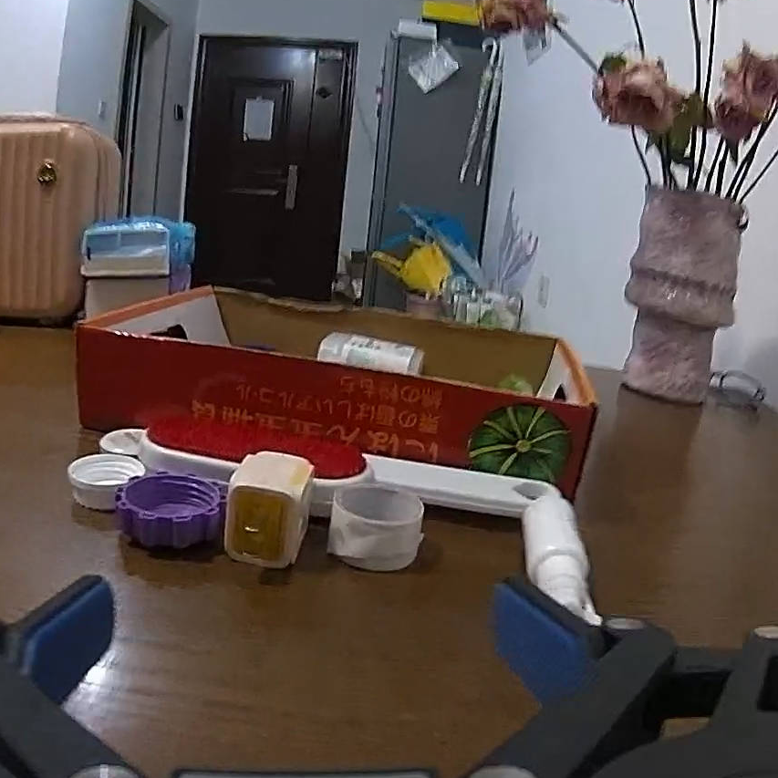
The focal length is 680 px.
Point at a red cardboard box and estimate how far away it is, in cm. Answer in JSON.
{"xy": [246, 362], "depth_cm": 40.1}
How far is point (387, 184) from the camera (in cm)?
307.4
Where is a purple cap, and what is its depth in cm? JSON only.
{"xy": [160, 510], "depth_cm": 31.2}
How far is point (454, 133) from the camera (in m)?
2.97
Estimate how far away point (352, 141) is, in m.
4.62
